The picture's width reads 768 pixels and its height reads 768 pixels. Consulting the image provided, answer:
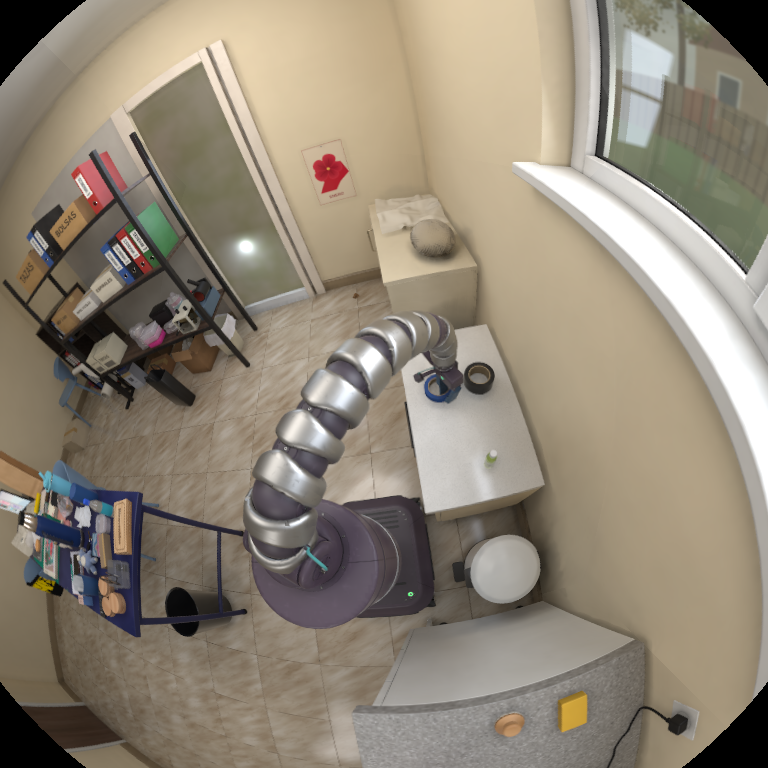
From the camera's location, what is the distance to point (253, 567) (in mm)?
511

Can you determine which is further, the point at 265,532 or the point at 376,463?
the point at 376,463

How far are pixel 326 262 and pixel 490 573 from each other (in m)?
2.174

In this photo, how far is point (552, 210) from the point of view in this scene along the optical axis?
49.1 centimetres

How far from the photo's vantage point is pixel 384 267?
122.8cm

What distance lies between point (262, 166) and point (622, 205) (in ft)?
6.071

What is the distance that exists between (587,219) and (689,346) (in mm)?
251

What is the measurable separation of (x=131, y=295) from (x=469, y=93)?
2.876 meters

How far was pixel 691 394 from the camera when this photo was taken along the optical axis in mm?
244

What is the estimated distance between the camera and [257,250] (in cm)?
187.2

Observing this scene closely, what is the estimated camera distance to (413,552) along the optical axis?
1025 millimetres

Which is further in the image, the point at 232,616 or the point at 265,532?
the point at 232,616

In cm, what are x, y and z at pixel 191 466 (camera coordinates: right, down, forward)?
(-132.0, 56.6, 165.5)

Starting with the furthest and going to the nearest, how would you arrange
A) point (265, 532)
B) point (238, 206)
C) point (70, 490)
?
point (238, 206)
point (70, 490)
point (265, 532)

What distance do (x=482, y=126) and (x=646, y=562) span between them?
3.876 feet

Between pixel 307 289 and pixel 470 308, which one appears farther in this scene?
pixel 307 289

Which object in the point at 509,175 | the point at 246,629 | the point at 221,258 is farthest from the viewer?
the point at 221,258

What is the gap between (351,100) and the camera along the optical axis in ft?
3.611

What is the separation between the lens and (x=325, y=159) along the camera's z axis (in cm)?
140.7

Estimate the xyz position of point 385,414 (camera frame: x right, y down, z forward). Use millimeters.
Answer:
(8, 167, 1602)

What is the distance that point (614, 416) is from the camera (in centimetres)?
45.2

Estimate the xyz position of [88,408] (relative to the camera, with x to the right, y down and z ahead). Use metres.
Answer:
(-3.788, 0.314, 2.377)

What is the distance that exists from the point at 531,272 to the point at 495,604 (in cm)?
132.2
